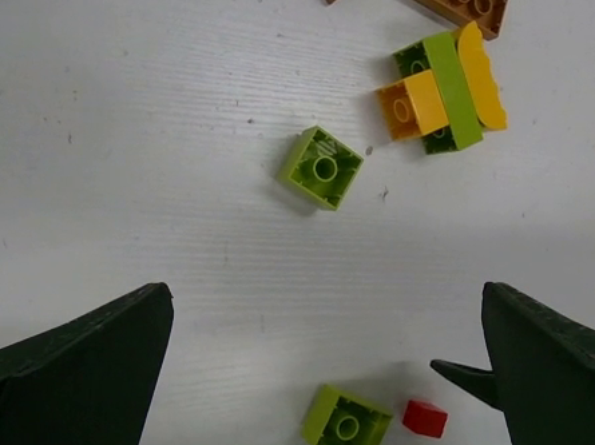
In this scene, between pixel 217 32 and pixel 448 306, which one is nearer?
pixel 217 32

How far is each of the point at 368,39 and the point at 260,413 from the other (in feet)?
0.709

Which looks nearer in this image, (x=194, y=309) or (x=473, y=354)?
(x=194, y=309)

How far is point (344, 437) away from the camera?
0.276m

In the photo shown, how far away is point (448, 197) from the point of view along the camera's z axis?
319 millimetres

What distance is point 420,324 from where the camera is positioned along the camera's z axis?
1.035 ft

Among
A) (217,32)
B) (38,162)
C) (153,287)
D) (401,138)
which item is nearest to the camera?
(153,287)

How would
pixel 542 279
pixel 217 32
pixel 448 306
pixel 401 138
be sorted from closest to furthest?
1. pixel 217 32
2. pixel 401 138
3. pixel 448 306
4. pixel 542 279

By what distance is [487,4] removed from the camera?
0.313 meters

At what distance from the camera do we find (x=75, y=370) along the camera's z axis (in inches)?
4.02

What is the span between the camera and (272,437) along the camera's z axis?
28.4cm

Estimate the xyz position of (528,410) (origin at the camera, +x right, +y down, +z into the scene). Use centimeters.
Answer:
(5.1, 4.1, 10.9)

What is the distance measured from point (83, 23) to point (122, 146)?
57 millimetres

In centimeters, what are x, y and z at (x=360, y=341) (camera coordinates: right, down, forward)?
(3.7, 6.9, 30.1)

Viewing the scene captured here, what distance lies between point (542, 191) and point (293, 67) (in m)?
0.192

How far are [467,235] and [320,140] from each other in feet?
0.397

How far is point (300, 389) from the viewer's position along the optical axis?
289 millimetres

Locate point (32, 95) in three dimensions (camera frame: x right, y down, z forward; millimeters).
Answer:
(-116, -56, 241)

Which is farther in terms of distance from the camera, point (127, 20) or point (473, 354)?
point (473, 354)

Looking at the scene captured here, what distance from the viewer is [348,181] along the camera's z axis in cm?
27.0

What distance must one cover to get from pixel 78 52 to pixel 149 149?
0.051m

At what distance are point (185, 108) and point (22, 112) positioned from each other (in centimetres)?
7.0

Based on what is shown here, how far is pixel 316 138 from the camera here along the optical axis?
0.895 feet
